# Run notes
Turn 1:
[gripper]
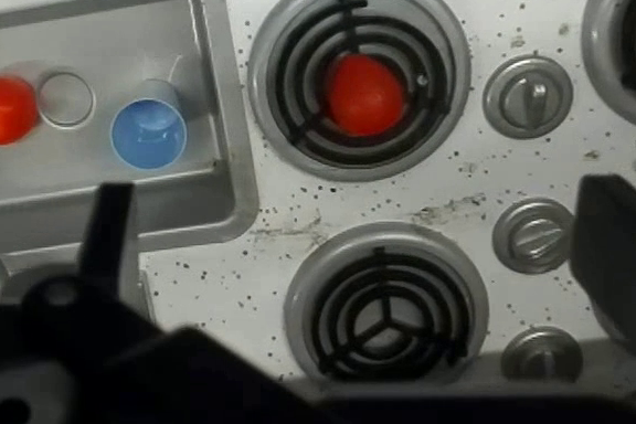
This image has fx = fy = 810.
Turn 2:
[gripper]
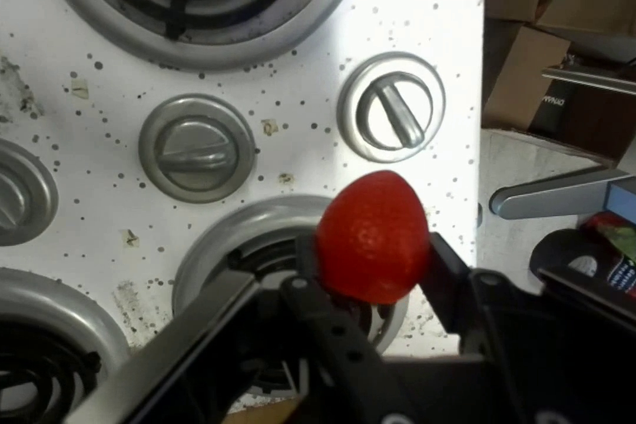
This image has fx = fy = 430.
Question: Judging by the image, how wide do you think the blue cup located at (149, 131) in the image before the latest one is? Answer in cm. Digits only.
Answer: 4.6

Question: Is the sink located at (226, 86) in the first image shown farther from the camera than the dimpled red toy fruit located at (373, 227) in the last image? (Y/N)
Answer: Y

